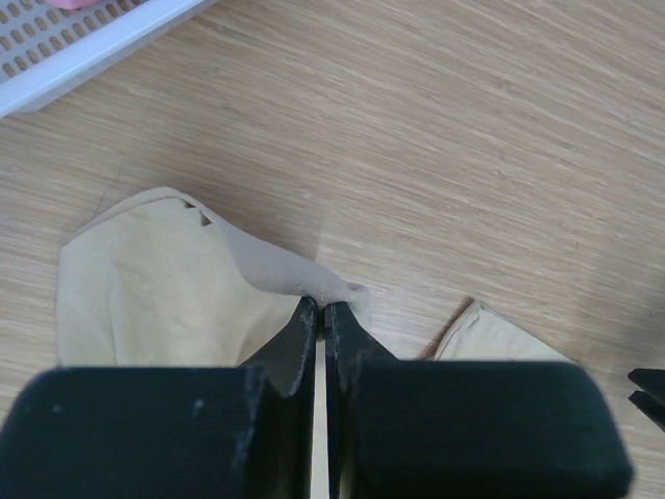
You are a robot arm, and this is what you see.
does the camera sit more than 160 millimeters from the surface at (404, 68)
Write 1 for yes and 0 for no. 1
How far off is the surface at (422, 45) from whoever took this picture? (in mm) 364 millimeters
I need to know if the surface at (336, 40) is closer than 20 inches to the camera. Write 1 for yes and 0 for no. 1
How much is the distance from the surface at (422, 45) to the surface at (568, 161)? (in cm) 18.7 centimeters
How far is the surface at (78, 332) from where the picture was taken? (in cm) 31.3 centimeters
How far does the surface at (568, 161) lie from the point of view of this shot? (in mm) 405 millimeters
